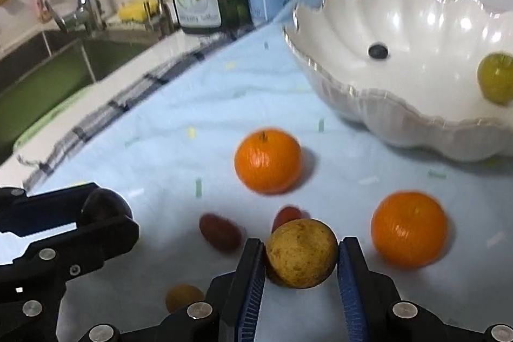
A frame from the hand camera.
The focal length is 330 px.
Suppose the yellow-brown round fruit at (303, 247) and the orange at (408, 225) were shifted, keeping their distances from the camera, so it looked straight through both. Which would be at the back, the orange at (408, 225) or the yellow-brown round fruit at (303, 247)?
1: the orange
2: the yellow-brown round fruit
1: the orange
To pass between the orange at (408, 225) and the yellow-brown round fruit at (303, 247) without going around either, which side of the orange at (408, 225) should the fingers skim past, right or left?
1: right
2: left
2: left
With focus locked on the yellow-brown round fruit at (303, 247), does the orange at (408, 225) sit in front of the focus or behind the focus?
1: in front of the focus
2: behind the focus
2: behind the focus
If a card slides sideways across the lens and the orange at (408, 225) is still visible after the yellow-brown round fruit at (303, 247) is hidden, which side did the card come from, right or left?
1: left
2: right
1: left
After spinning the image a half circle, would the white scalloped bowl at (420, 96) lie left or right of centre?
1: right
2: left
2: left
